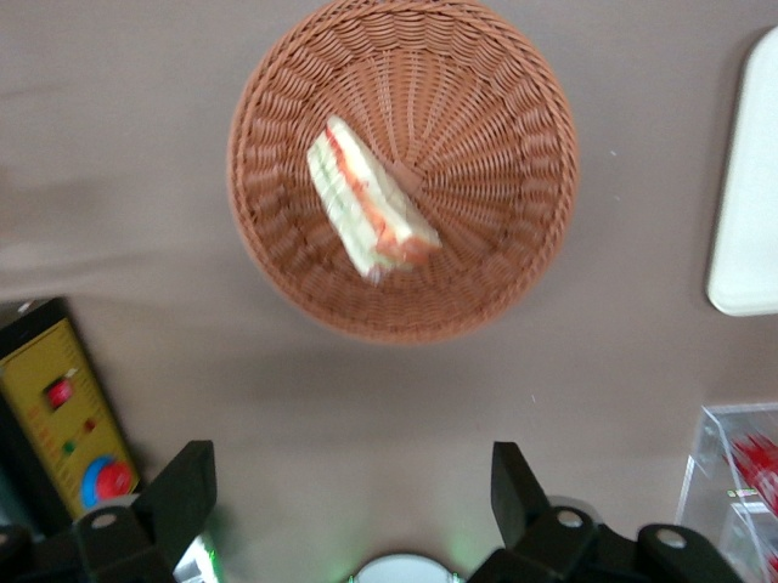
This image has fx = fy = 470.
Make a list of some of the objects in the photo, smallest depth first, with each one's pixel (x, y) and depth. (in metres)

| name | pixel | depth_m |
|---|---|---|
| wrapped sandwich | [381, 231] | 0.342 |
| brown wicker basket | [471, 118] | 0.409 |
| white plastic tray | [743, 281] | 0.473 |
| yellow control box | [67, 439] | 0.478 |
| clear acrylic box | [716, 502] | 0.588 |

